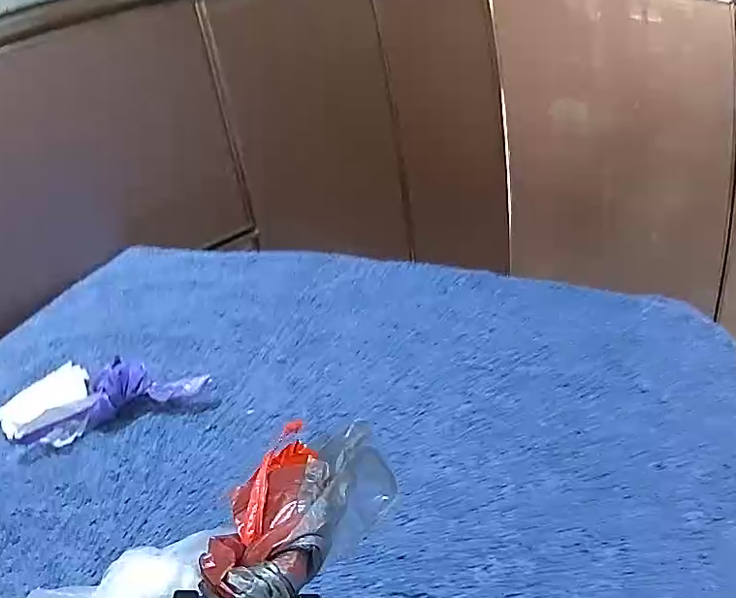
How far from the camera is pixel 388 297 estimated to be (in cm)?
44.0

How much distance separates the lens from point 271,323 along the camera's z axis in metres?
0.427

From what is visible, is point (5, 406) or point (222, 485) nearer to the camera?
point (222, 485)

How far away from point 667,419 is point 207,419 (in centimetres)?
26.5

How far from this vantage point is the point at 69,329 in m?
0.472

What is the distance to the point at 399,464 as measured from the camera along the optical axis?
0.940 ft

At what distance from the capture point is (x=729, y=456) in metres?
0.268

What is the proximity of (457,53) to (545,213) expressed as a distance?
1.135ft

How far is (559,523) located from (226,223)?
0.574m

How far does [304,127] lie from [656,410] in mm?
597

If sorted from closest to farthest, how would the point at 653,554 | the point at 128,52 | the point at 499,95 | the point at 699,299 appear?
1. the point at 653,554
2. the point at 128,52
3. the point at 699,299
4. the point at 499,95

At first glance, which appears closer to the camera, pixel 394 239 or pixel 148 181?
pixel 148 181

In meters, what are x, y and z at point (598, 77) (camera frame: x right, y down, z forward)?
(0.403, -0.398, 0.930)

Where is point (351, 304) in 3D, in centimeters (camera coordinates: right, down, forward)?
(-1.2, 0.4, 43.5)

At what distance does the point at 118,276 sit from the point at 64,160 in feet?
0.461

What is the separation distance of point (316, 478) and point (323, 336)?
0.266 m

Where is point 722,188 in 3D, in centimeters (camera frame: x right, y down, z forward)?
(58.3, -21.7, 85.0)

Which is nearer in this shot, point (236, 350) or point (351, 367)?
point (351, 367)

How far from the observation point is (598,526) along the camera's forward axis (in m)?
0.240

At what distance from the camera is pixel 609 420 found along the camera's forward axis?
0.989ft

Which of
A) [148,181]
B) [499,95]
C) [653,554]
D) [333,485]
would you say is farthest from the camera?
[499,95]

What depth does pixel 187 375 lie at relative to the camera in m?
0.380

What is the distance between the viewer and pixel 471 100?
3.376 feet
